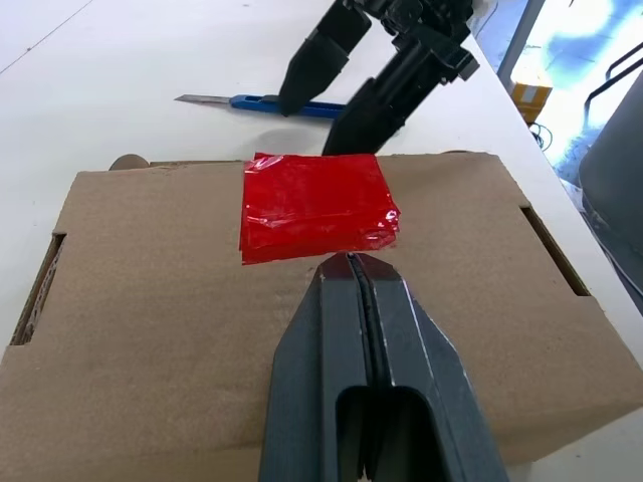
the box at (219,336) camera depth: 9.9 cm
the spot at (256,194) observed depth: 12.8 cm
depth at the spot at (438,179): 14.8 cm
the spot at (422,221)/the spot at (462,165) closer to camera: The spot at (422,221)
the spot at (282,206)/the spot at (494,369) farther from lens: The spot at (282,206)
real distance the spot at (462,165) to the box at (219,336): 11.4 cm
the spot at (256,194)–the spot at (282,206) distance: 1.1 cm
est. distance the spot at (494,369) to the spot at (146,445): 8.4 cm
